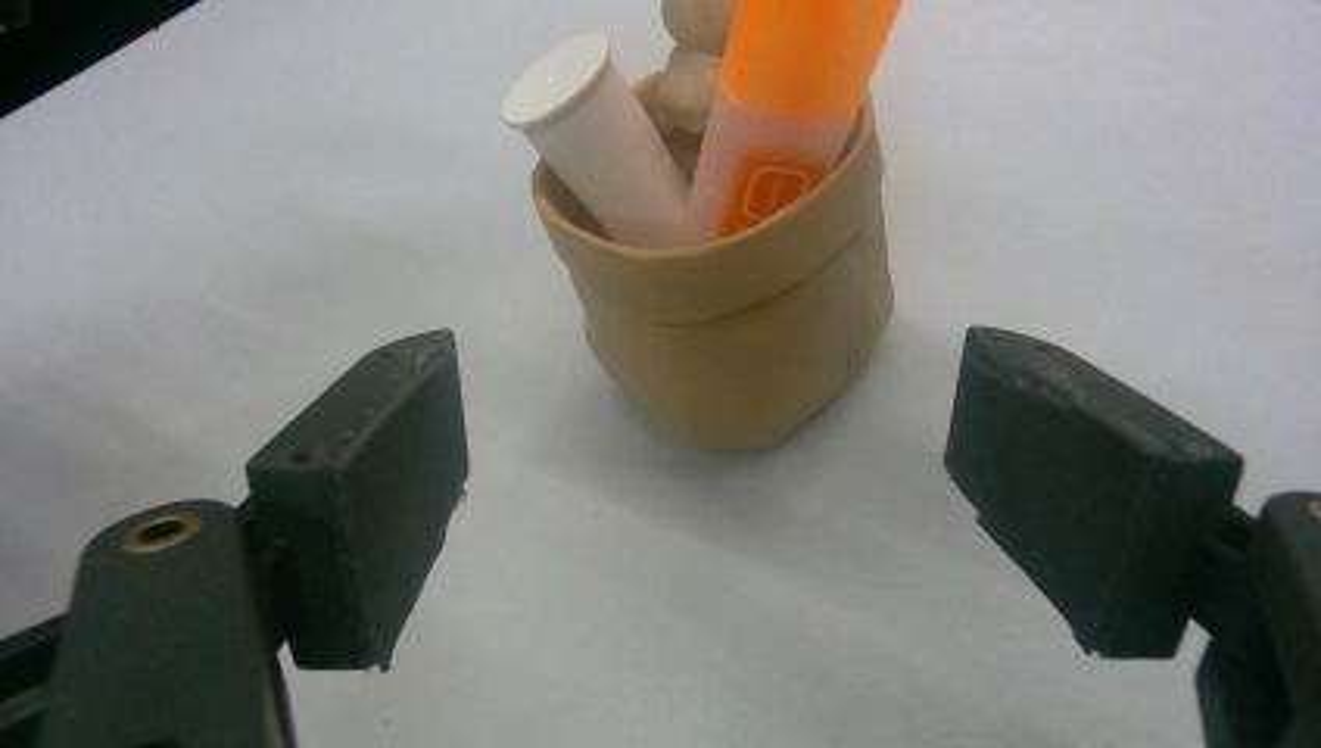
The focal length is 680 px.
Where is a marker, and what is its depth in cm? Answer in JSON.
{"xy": [574, 110], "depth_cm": 13.6}
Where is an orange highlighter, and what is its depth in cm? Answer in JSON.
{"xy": [805, 45], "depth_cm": 11.5}
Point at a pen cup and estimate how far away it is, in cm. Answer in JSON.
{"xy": [736, 322], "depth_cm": 14.1}
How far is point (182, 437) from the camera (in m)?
0.230
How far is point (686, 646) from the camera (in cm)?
15.8
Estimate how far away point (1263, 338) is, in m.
0.180
